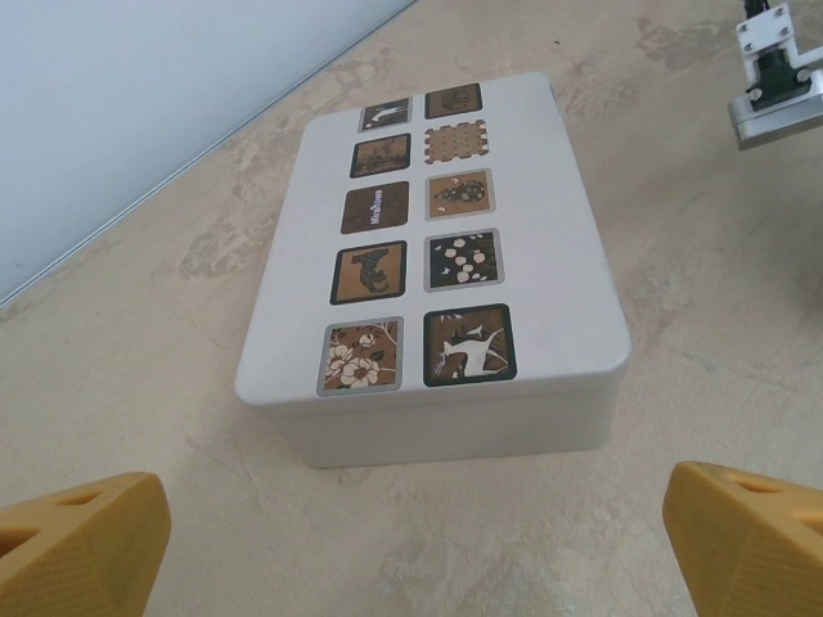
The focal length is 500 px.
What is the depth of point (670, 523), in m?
0.09
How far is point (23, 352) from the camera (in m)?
0.42
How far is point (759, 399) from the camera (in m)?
0.26
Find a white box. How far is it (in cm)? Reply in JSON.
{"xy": [553, 363], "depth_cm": 20.5}
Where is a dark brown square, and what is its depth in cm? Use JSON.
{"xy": [373, 206], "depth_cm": 29.4}
